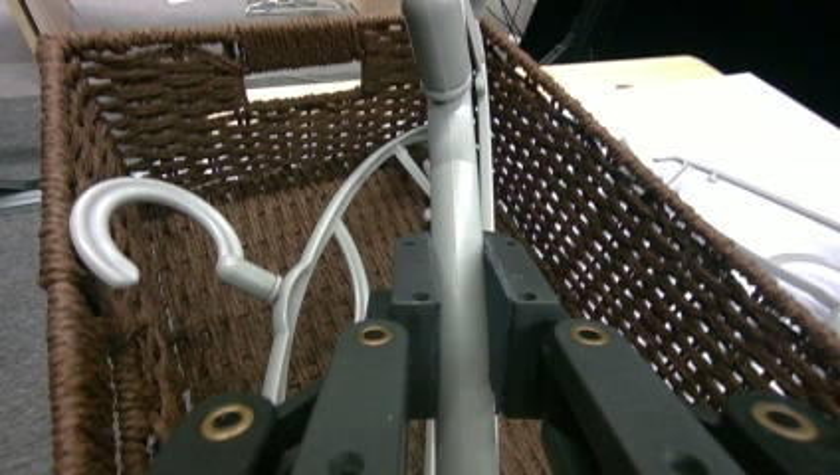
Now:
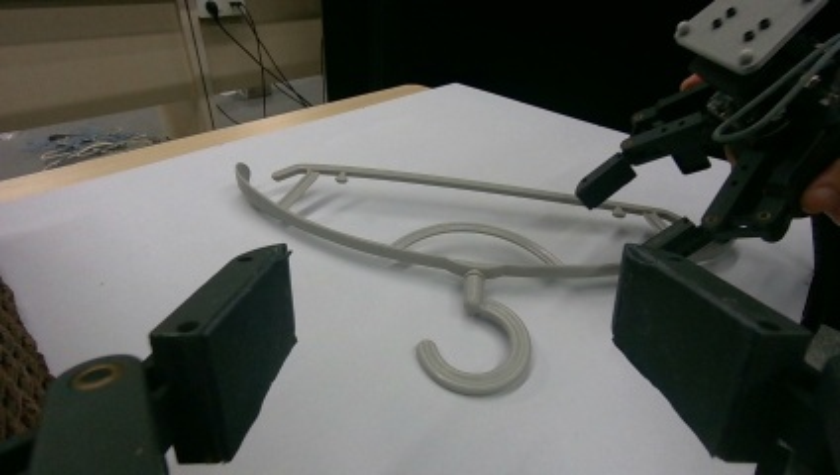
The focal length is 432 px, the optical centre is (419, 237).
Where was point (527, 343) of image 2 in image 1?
out of view
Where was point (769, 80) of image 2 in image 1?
out of view
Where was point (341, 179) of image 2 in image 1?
[712, 179]
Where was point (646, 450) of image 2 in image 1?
out of view
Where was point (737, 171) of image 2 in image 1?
out of view
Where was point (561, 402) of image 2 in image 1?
out of view
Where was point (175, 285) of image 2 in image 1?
hidden
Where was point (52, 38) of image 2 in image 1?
out of view
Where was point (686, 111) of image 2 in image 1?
out of view
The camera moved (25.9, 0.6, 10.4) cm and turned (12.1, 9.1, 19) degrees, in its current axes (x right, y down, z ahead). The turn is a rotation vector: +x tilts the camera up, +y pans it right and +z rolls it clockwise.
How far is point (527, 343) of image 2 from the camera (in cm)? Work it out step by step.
In image 1: out of view, so can't triangulate
Depth ≈ 24.2 cm
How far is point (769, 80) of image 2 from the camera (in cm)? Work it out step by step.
In image 1: out of view, so can't triangulate
Depth ≈ 21.3 cm
